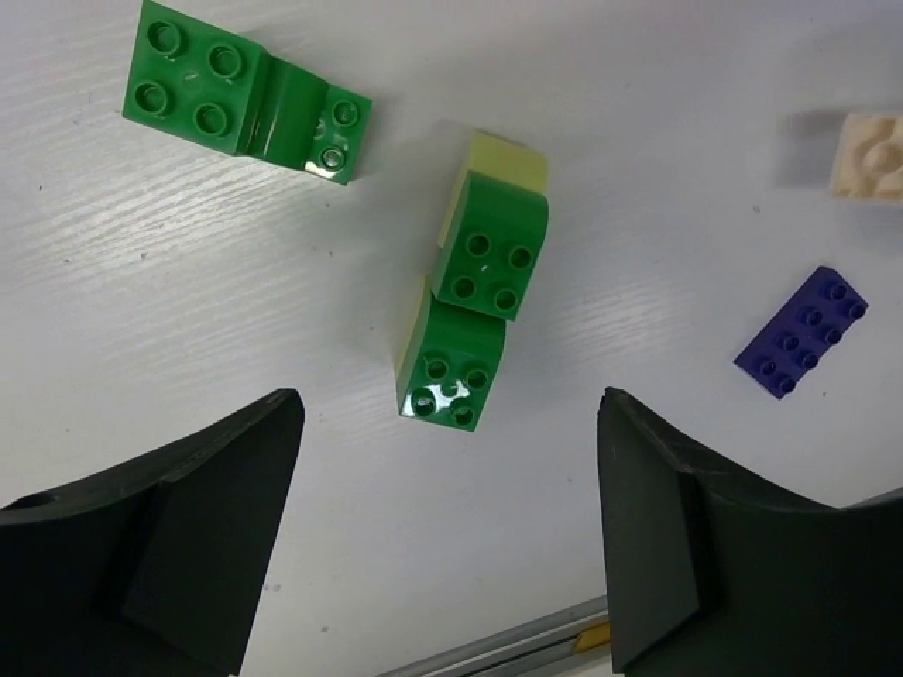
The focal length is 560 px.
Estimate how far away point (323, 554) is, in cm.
28.8
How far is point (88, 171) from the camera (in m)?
0.21
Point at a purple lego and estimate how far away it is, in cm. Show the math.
Location: (813, 320)
Opposite edges: (759, 382), (847, 284)
Span in pixels = sqrt((847 - 759)^2 + (382 - 284)^2) = 132 px
Real span ≈ 6.1 cm
Distance = focal length * real span / span in pixels = 560 * 6.1 / 132 = 25.9 cm
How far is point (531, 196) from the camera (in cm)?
20.7
